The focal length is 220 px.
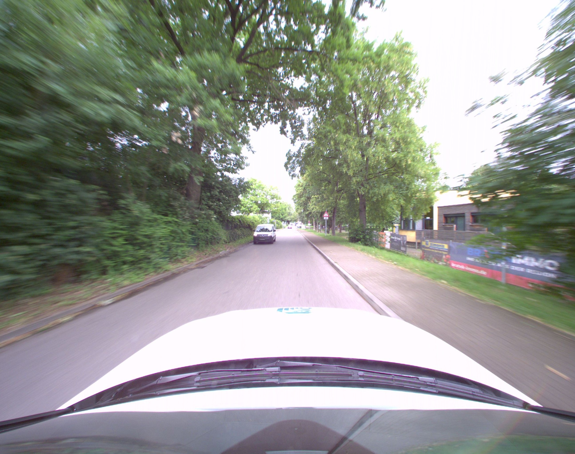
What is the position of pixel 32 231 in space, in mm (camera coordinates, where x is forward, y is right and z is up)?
(3849, -4635, -111)

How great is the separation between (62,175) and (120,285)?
2.69m

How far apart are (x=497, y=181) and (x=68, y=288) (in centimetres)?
922

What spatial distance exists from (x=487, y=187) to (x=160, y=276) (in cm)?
848

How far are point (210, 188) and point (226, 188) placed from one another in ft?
3.22

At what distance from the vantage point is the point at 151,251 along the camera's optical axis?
699 centimetres

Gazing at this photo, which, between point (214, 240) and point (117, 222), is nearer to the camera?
point (117, 222)

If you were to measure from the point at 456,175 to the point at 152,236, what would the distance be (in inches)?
320

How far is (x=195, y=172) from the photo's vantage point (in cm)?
738

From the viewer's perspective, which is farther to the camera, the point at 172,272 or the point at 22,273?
the point at 172,272

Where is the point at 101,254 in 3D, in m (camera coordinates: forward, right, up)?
(5.65, -5.00, -0.73)

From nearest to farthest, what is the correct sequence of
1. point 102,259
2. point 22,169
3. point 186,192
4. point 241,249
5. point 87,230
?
point 22,169
point 87,230
point 102,259
point 186,192
point 241,249

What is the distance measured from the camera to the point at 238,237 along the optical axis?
1888 cm

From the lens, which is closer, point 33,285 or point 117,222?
point 33,285

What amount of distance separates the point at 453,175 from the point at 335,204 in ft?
68.4

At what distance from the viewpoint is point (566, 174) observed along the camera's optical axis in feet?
12.4

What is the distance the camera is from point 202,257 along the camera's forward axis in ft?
32.3

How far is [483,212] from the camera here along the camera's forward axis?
164 inches

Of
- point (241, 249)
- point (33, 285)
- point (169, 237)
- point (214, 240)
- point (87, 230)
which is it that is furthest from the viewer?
point (241, 249)

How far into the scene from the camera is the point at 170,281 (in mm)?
6234

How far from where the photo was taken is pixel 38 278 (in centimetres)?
415

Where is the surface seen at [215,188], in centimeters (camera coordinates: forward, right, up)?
(1246, -442, 210)

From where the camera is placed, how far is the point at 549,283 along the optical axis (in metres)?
5.17
